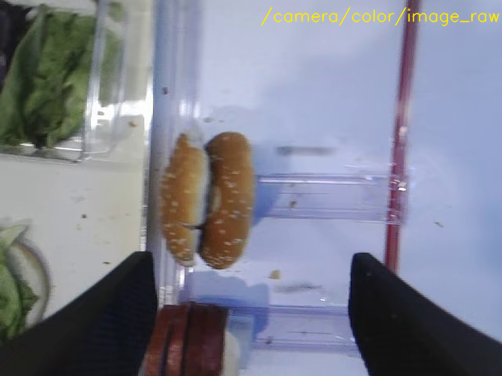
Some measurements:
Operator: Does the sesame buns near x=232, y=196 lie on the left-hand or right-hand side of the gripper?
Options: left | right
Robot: left
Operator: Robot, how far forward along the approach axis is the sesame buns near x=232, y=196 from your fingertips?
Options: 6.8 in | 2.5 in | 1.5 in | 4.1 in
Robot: 4.1 in
